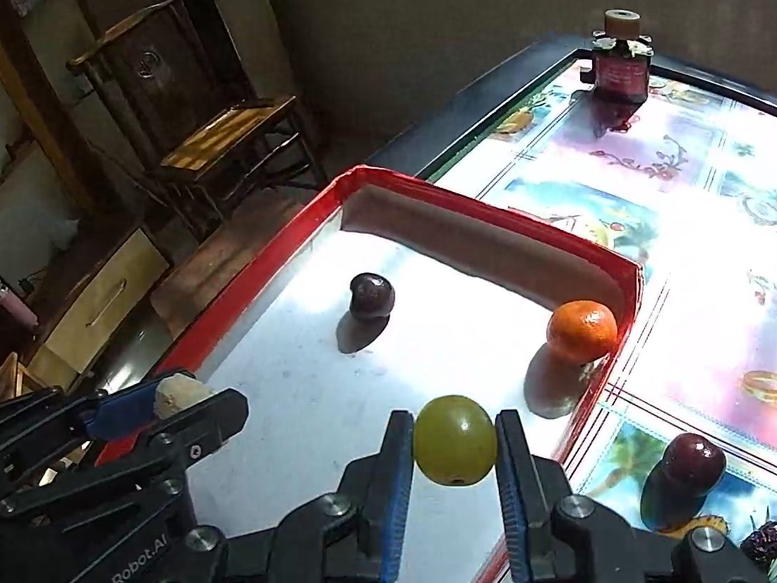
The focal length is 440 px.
[request] To drop the tangerine at [583, 327] out of the shot soonest, which way should the camera pan, left or right?
[reply] left
[request] Suppose a laser rangefinder on the camera measures both. Which reflection returns later, the tangerine at [583, 327] or the green grape at [454, 432]?
[reply] the tangerine
[request] If the camera rolled a full turn around its lens axis, which side of the image would the tangerine at [583, 327] be on, right or left?
[reply] right
